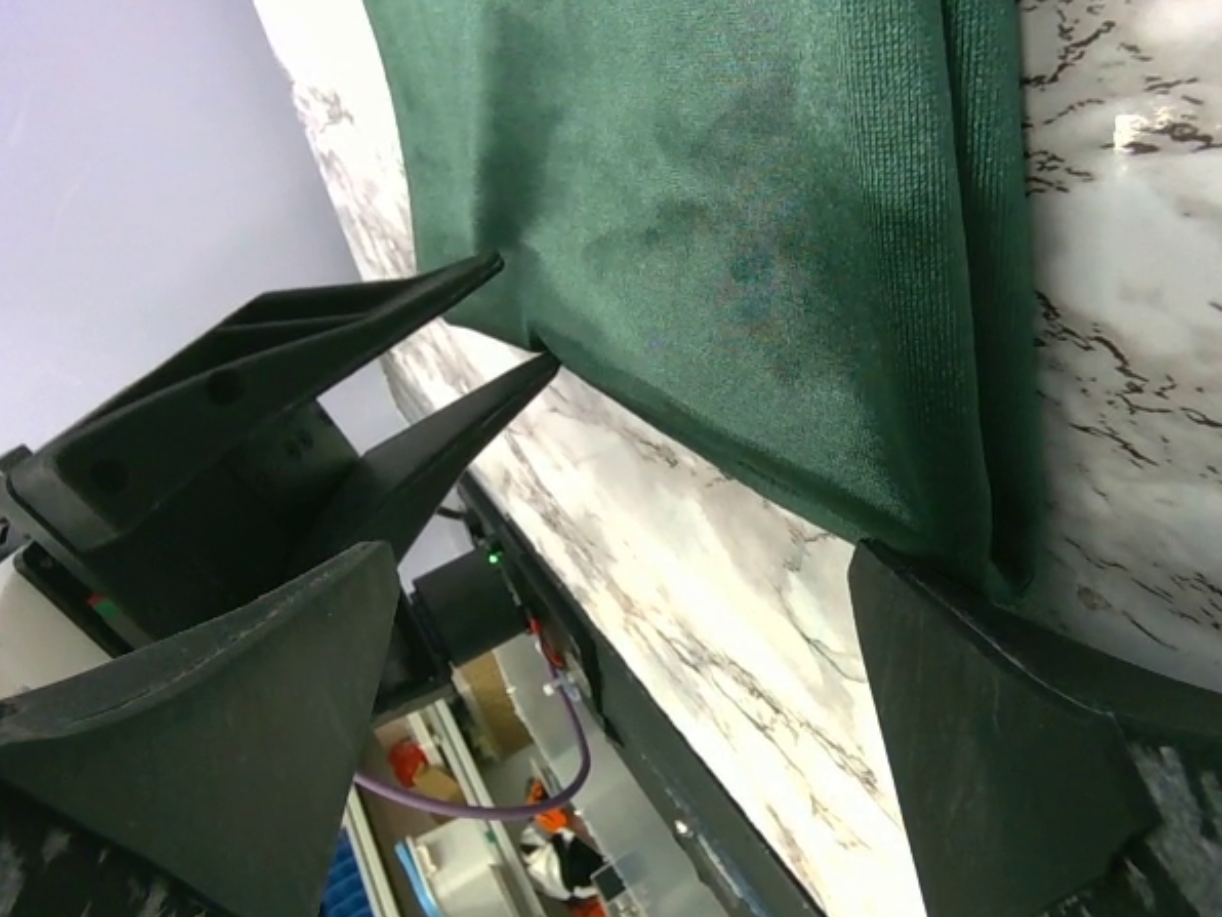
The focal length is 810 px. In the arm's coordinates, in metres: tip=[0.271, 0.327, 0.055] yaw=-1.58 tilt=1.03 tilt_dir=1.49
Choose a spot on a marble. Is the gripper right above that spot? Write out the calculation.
Marble: at (1165, 165)
Going straight down, the gripper lands at: (780, 482)
Offset right in the image ≈ 0.042 m
Offset up in the image ≈ 0.084 m
Image right, in the arm's axes = (cos(yaw), sin(yaw)) = (cos(-1.58), sin(-1.58)) = (-0.009, -1.000)
Image up, in the arm's axes = (-sin(yaw), cos(yaw)) = (1.000, -0.009)
Move = offset right × image right + offset up × image up = 0.042 × (-0.009, -1.000) + 0.084 × (1.000, -0.009) = (0.084, -0.043) m
Goal = tip + move = (0.271, 0.327) + (0.084, -0.043) = (0.355, 0.284) m
Distance to move = √(0.084² + (-0.043)²) = 0.094 m
Lined up (within 0.02 m)? 0.094 ≥ 0.02, so no
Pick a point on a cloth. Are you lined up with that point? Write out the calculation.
Cloth: at (741, 173)
Going straight down, the gripper lands at: (780, 482)
Offset right in the image ≈ -0.020 m
Offset up in the image ≈ 0.057 m
Image right, in the arm's axes = (cos(yaw), sin(yaw)) = (cos(-1.58), sin(-1.58)) = (-0.009, -1.000)
Image up, in the arm's axes = (-sin(yaw), cos(yaw)) = (1.000, -0.009)
Move = offset right × image right + offset up × image up = -0.020 × (-0.009, -1.000) + 0.057 × (1.000, -0.009) = (0.057, 0.019) m
Goal = tip + move = (0.271, 0.327) + (0.057, 0.019) = (0.328, 0.346) m
Distance to move = √(0.057² + 0.019²) = 0.060 m
Lined up (within 0.02 m)? 0.060 ≥ 0.02, so no
